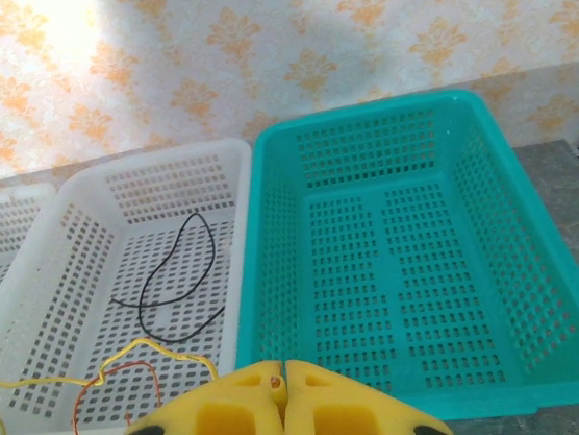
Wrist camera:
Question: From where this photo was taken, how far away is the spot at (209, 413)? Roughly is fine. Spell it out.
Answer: Seven centimetres.

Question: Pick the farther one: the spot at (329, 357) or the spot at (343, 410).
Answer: The spot at (329, 357).

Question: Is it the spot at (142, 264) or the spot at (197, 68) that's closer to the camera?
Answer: The spot at (197, 68).

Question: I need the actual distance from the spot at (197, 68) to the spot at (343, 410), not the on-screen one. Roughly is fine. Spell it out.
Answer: Forty-six centimetres.

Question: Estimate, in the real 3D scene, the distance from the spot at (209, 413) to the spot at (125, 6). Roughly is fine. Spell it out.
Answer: Forty-five centimetres.

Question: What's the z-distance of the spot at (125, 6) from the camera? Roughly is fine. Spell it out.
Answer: Forty-two centimetres.

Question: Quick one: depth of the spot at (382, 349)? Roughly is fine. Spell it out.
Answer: Thirty-nine centimetres.

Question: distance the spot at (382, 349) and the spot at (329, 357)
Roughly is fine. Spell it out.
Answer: Five centimetres.

